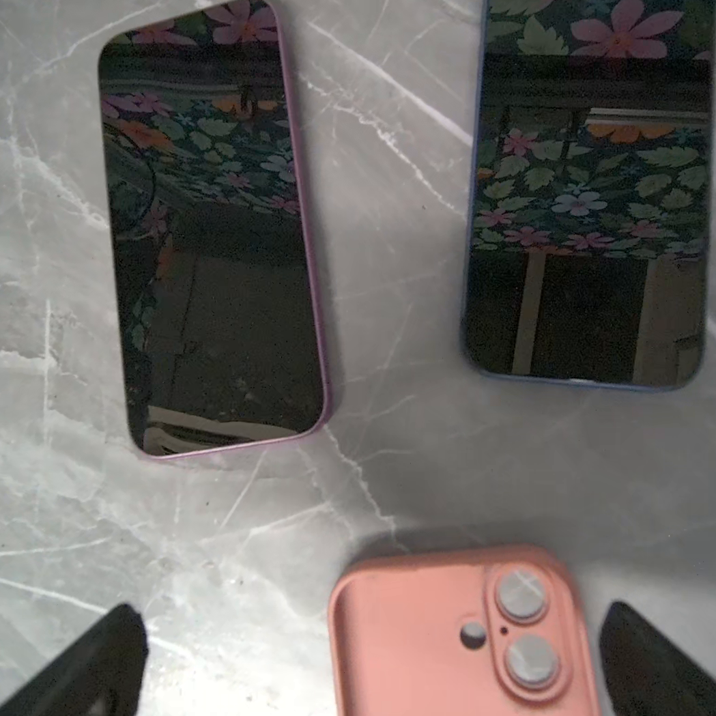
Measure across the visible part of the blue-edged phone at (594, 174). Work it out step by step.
Physical size ≈ 6.9 cm
Edge pixels: (474, 168), (710, 180)
Size in the image = sqrt((710 - 474)^2 + (180 - 168)^2) = 236 px
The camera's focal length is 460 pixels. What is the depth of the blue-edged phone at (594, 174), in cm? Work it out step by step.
Distance = focal length * physical size / size in the image = 460 * 6.9 / 236 = 13.4 cm
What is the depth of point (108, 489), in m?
0.163
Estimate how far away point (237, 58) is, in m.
0.162
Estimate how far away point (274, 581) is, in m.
0.152
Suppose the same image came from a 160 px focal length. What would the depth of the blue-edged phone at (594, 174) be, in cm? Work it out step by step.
Distance = focal length * physical size / size in the image = 160 * 6.9 / 236 = 4.7 cm
